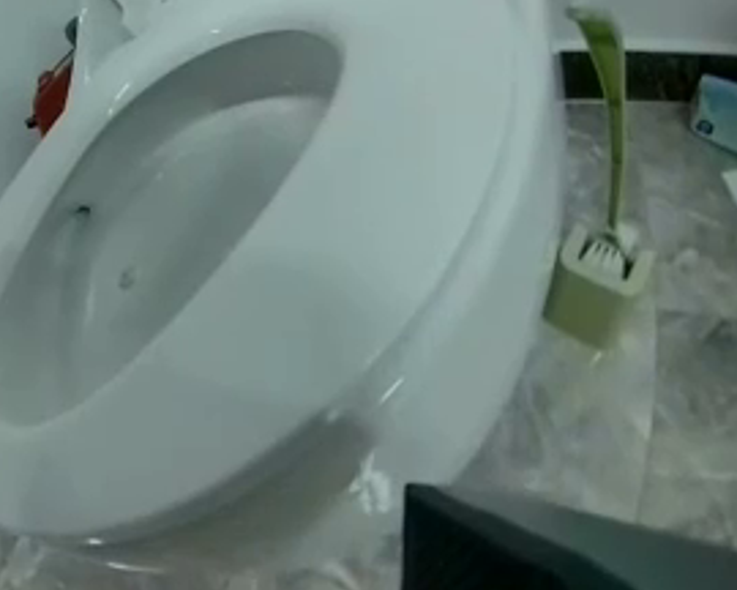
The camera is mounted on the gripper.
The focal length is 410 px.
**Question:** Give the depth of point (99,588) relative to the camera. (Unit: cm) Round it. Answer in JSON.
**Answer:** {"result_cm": 43}

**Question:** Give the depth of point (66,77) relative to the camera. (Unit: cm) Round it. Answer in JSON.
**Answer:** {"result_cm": 44}

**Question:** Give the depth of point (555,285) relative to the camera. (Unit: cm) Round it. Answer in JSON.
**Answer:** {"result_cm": 49}

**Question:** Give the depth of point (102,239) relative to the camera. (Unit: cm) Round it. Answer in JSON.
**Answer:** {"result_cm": 32}

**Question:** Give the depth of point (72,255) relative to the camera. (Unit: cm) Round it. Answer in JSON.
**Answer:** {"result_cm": 29}

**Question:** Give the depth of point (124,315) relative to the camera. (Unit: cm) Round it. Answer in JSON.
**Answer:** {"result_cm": 30}

